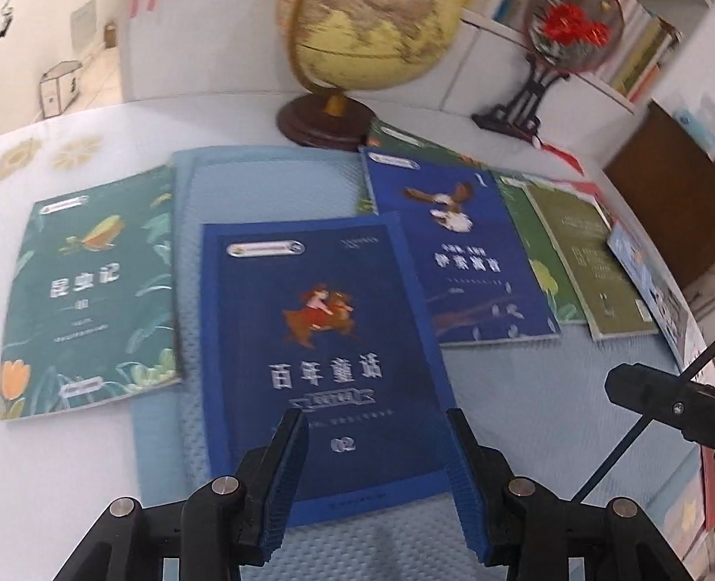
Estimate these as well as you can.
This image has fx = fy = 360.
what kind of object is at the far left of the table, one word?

Book

Camera-to-bright blue book at (462,257) range?

About 13 inches

Could you estimate how far the globe at (369,23) is from the camera?

About 10 inches

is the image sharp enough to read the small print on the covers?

No, it's a bit soft, so the smallest print is not legible.

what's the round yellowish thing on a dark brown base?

It's a globe.

Report the depth value at the dark blue book at (322,356).

About 9 inches

